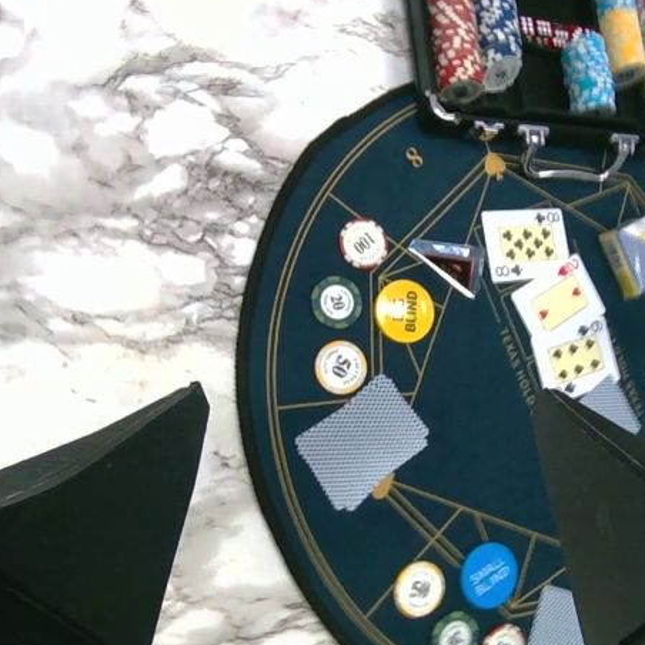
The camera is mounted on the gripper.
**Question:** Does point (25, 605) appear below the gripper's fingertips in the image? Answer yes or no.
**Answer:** Yes.

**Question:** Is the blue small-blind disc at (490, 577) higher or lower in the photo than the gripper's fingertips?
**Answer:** Lower.

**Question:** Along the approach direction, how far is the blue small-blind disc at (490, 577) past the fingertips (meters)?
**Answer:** 0.054 meters.

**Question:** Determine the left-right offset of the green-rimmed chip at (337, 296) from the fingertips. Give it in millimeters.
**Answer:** Left 36 millimeters.

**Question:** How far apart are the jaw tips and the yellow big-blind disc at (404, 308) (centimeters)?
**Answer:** 29.8 centimeters.

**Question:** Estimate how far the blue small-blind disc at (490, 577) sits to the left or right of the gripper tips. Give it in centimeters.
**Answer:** Right 8.4 centimeters.

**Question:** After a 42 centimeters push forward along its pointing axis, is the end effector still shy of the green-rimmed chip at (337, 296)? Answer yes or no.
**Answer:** No.

